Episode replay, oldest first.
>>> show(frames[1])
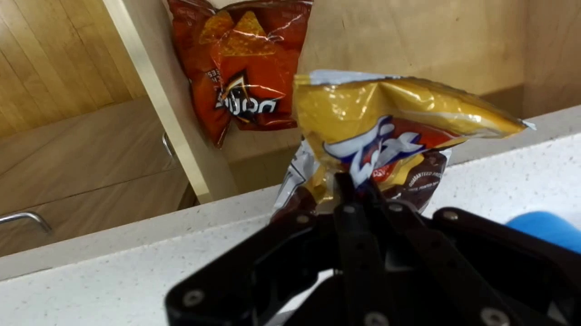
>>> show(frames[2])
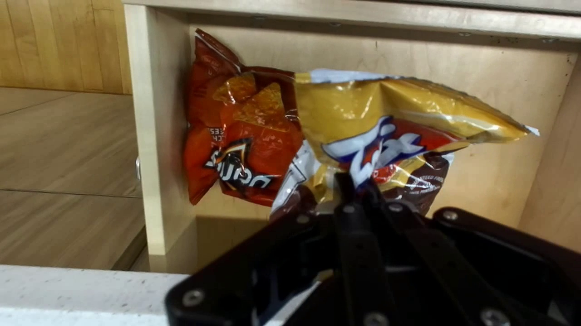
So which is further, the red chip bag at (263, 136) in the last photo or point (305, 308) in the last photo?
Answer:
red chip bag at (263, 136) in the last photo
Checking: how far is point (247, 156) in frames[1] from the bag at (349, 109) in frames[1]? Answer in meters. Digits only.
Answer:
0.25
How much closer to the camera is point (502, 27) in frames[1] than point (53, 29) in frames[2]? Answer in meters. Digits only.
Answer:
0.59
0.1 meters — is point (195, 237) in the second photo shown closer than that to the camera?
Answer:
no
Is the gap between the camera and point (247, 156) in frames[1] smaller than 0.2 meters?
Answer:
no
